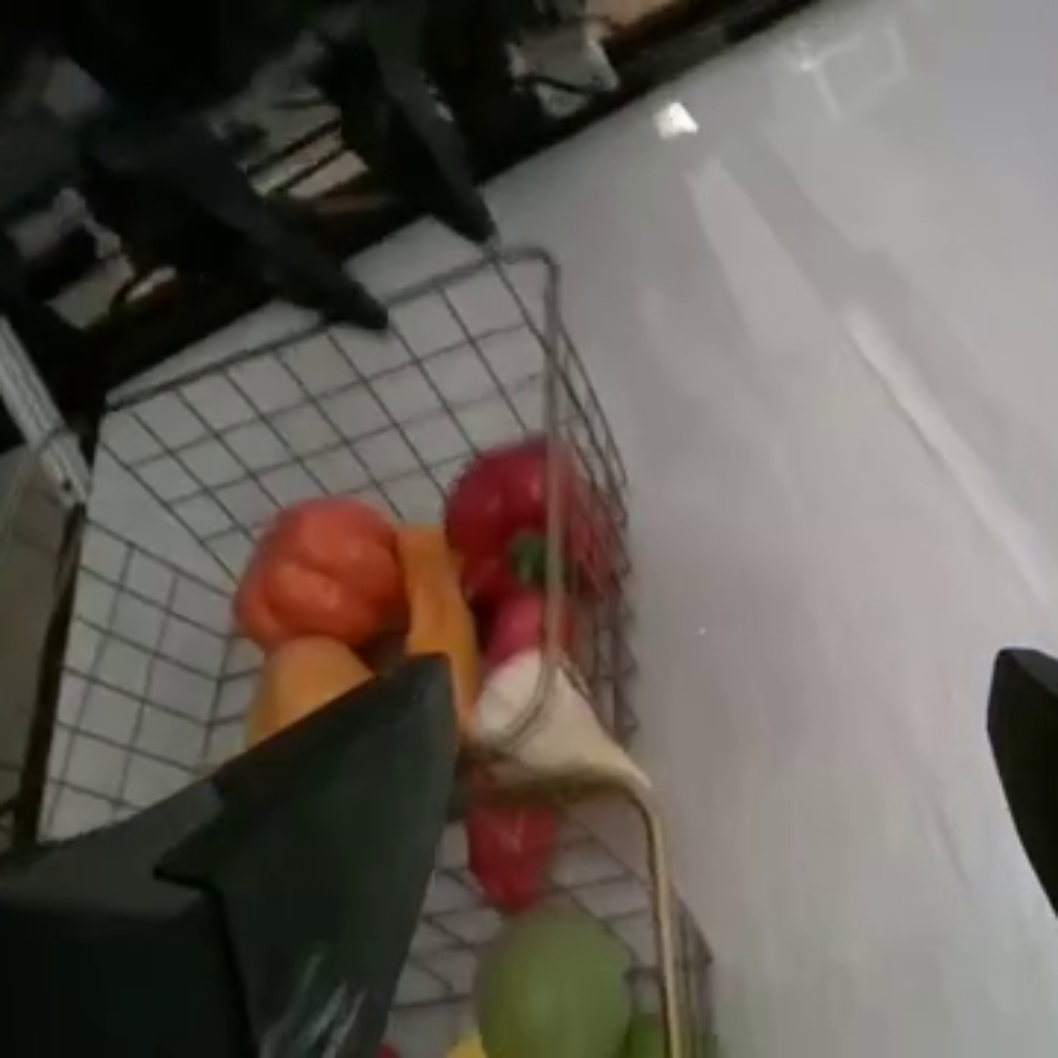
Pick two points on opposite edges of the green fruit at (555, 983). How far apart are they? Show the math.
Actual size ~ 4.5 cm
Edge pixels: (477, 983), (624, 983)
Size in pixels = 624 - 477 = 147 px
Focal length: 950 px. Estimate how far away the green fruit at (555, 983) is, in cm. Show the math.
Distance from the camera = focal length * actual size / size in pixels = 950 * 4.5 / 147 = 29.1 cm
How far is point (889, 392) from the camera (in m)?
0.45
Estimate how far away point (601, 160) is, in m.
0.67
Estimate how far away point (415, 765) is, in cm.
9.2
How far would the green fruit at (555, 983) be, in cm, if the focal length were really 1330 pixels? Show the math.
Distance from the camera = focal length * actual size / size in pixels = 1330 * 4.5 / 147 = 40.7 cm
